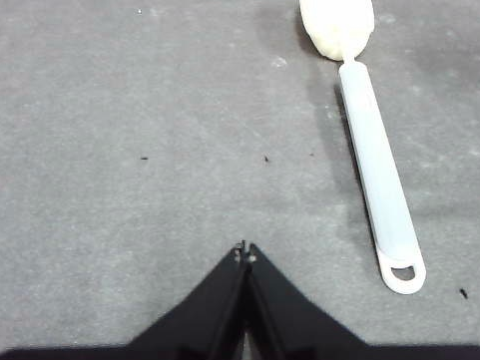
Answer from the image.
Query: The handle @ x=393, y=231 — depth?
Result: Somewhere near 0.218 m.
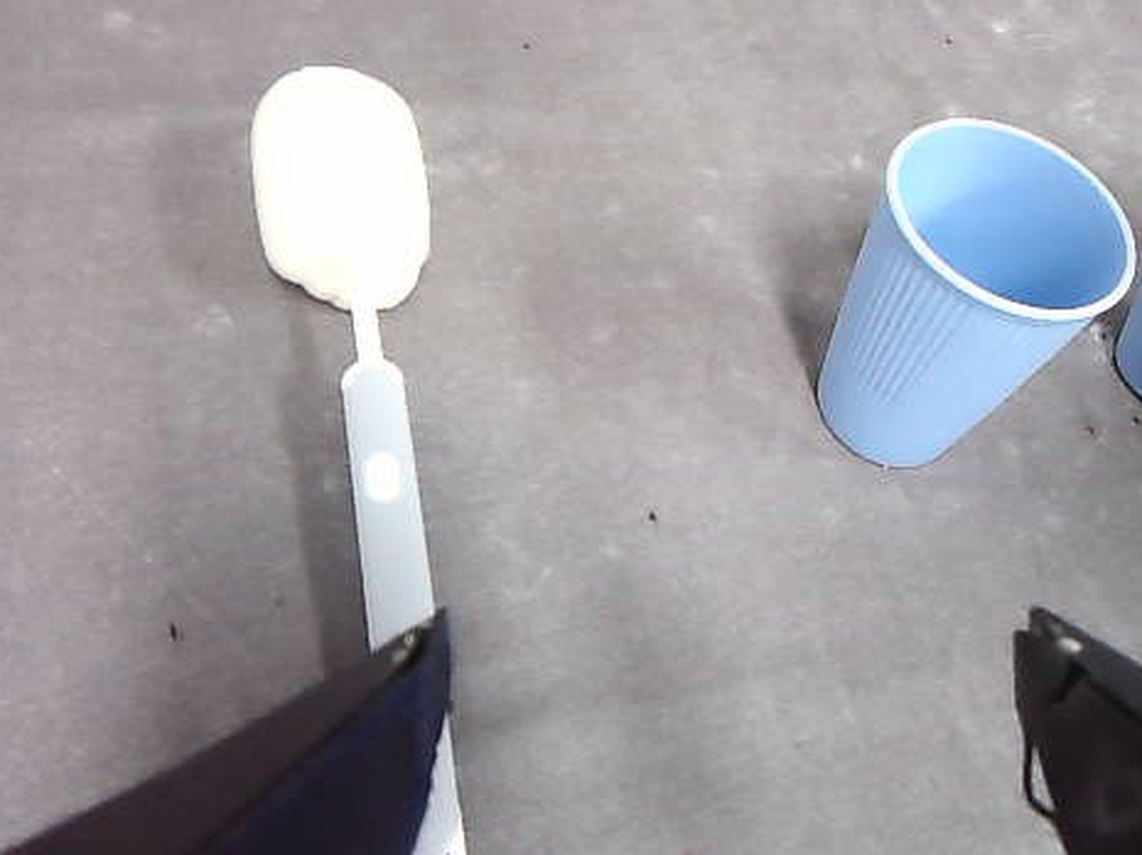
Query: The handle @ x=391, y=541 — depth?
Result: Somewhere near 0.327 m.
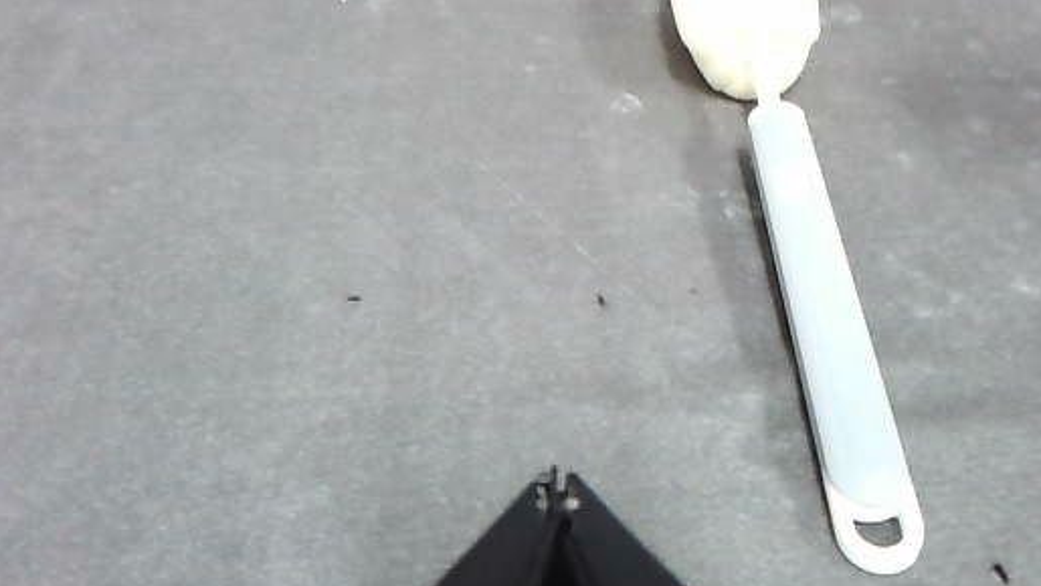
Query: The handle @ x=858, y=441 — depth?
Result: Somewhere near 0.219 m.
